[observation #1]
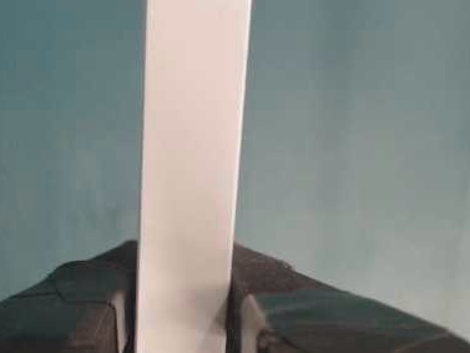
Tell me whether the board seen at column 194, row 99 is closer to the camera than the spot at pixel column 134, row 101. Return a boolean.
true
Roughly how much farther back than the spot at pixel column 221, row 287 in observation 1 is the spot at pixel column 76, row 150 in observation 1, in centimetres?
Depth difference is 33.1cm.
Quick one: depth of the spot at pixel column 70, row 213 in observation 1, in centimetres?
About 46.3cm.
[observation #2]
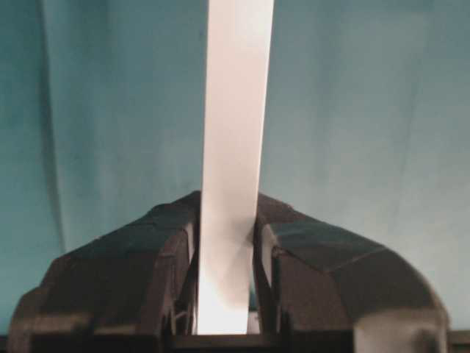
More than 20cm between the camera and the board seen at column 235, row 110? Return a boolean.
false
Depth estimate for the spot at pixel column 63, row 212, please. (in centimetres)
I'd estimate 45.7cm.
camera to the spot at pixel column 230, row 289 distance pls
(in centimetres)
Close to 13.4cm.
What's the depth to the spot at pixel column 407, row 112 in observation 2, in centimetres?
42.9cm, roughly.
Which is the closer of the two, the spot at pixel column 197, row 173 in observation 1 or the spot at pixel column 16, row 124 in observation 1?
The spot at pixel column 197, row 173 in observation 1 is closer.
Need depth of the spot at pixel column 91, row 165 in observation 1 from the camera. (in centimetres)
Roughly 45.8cm from the viewpoint.
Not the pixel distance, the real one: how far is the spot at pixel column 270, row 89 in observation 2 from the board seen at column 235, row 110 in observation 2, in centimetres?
My estimate is 31.9cm.
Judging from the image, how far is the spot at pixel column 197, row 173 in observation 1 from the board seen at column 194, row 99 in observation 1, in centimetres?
It comes to 1.1cm.
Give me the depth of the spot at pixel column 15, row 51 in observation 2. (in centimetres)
The depth is 40.7cm.
